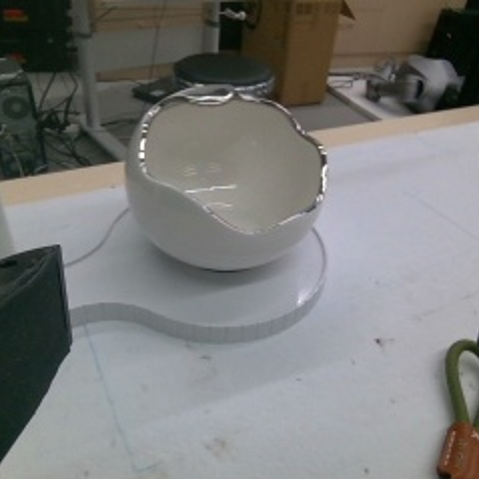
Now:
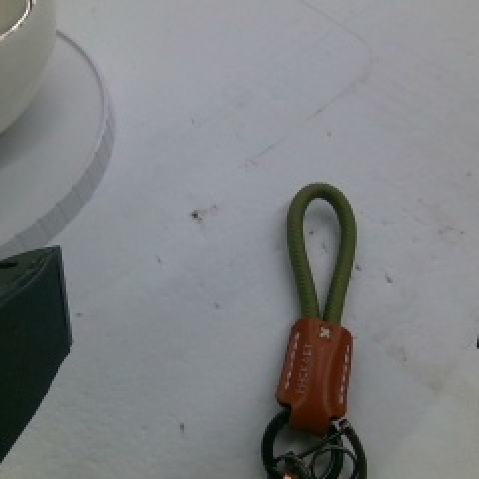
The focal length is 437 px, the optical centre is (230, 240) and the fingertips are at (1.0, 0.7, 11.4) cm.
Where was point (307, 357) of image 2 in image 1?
[462, 447]
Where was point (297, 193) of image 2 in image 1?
[453, 343]
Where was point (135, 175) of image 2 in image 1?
[337, 306]
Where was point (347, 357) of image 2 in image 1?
out of view
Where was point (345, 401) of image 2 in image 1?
out of view
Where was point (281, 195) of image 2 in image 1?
[440, 343]
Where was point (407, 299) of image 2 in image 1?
out of view
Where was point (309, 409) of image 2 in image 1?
out of view
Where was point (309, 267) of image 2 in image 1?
[462, 393]
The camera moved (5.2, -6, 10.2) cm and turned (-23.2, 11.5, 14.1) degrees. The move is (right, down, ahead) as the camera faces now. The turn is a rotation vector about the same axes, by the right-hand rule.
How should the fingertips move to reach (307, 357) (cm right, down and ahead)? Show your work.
Same point in image 1: (462, 447)
Lens distortion: small
Without the rotation = (462, 447) rotated by (23.2, -11.5, -14.1) degrees = (363, 207)
Disparity in y = 207 - 357 = -150 px
Pixels from centre = 207 - 240 = -33 px
Depth = (focal length * move down - pixels from centre * move ahead) / disparity = (437 * (-6) - (-33) * 10.2) / (-150) = (-2622 - (-336.6)) / (-150) = -2285.4 / (-150) = 15.2 cm
Right of the camera = (x - centre x) * depth / focal length = (307 - 230) * 15.2 / 437 = 2.7 cm
Down from the camera = (y - centre y) * depth / focal length = (357 - 240) * 15.2 / 437 = 4.1 cm
Offset = (right, down, depth) - fingertips = (2.7, 4.1, 15.2) - (1.0, 0.7, 11.4) = (1.7, 3.4, 3.8) cm
Between the fingers? no
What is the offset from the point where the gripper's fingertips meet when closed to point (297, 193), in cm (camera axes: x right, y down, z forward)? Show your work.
Same point in image 1: (453, 343)
Lens distortion: small
Without the rotation = (453, 343) rotated by (23.2, -11.5, -14.1) degrees = (349, 120)
Disparity in y = 120 - 193 = -73 px
Pixels from centre = 120 - 240 = -120 px
Depth = (focal length * move down - pixels from centre * move ahead) / disparity = (437 * (-6) - (-120) * 10.2) / (-73) = (-2622 - (-1224)) / (-73) = -1398 / (-73) = 19.2 cm
Right of the camera = (x - centre x) * depth / focal length = (297 - 230) * 19.2 / 437 = 2.9 cm
Down from the camera = (y - centre y) * depth / focal length = (193 - 240) * 19.2 / 437 = -2.1 cm
Offset = (right, down, depth) - fingertips = (2.9, -2.1, 19.2) - (1.0, 0.7, 11.4) = (1.9, -2.8, 7.8) cm
Between the fingers? no
